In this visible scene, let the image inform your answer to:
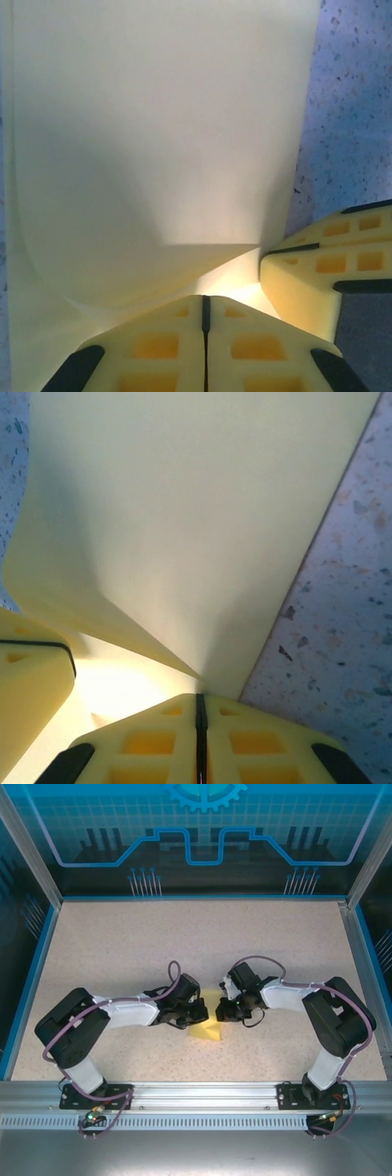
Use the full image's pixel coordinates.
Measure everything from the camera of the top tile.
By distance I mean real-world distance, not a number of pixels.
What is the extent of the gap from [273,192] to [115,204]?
0.061 m

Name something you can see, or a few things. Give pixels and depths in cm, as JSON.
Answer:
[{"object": "paper", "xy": [153, 147], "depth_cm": 9.0}]

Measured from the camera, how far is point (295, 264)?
0.112 metres

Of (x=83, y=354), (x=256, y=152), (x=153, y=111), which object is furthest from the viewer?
(x=256, y=152)

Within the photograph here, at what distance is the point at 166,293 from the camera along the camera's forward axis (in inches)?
4.09

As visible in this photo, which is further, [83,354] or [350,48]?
[350,48]

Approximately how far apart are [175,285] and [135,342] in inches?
1.45

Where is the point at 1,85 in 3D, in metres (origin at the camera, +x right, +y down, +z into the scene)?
(-0.041, -0.024, 0.068)

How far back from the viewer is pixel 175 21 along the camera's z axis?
0.085m

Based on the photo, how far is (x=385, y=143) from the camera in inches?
6.18

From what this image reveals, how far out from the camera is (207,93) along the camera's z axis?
0.095 m

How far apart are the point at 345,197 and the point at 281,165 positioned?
4.9cm

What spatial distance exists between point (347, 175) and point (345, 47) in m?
0.054

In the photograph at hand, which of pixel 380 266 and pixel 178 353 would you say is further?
pixel 380 266

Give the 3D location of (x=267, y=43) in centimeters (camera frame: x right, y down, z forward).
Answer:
(2.3, -5.0, 10.3)

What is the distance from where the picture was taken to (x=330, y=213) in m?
0.144

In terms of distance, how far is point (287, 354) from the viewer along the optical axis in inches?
2.44

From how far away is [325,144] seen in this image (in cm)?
13.1
